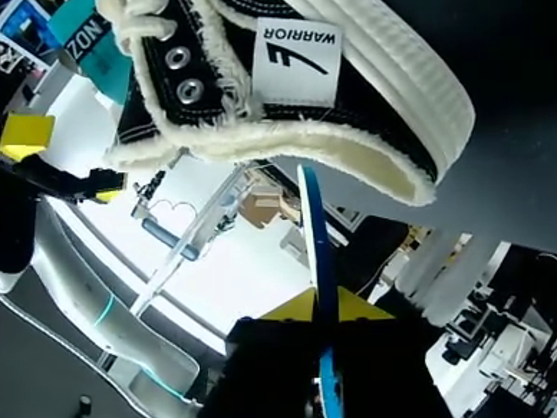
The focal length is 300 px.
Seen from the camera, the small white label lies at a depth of 11 cm.
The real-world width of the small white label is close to 3 cm.
